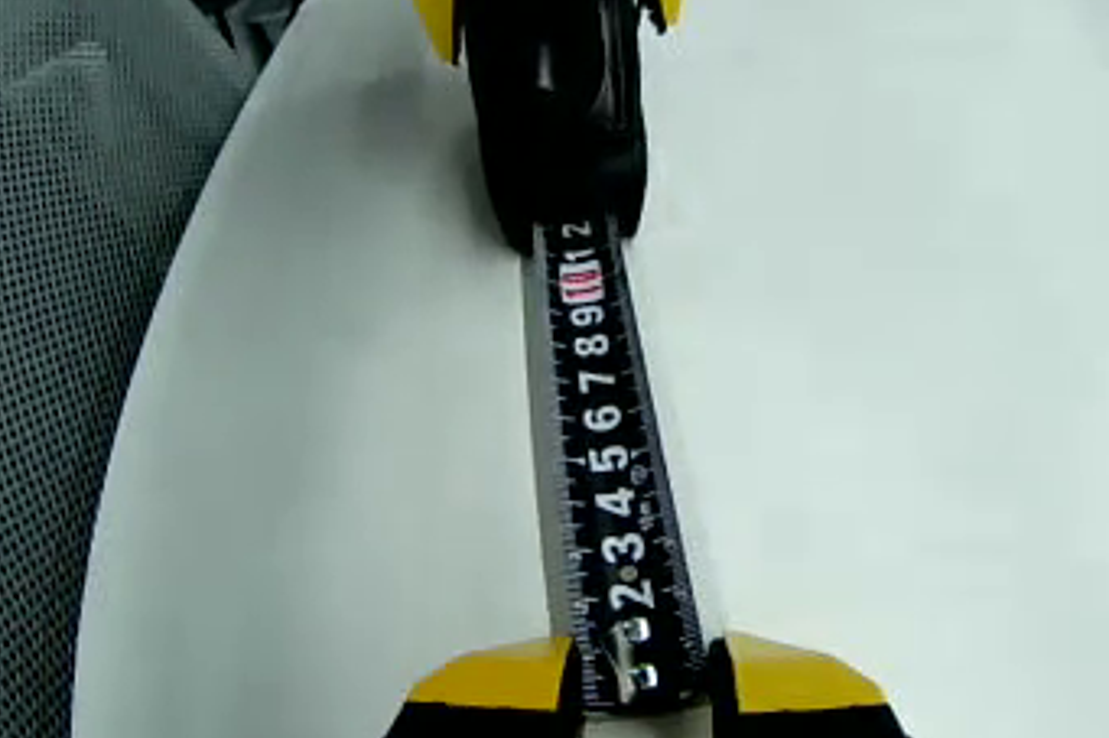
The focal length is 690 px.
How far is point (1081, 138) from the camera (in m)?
0.230
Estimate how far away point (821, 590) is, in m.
0.131
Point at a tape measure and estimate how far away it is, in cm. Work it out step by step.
Location: (619, 528)
Edges: (551, 478), (663, 457)
Size in the image = sqrt((663 - 551)^2 + (478 - 457)^2) = 114 px
Real size ≈ 2.3 cm
Depth = focal length * real size / size in the image = 690 * 2.3 / 114 = 13.9 cm
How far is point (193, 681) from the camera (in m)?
0.117
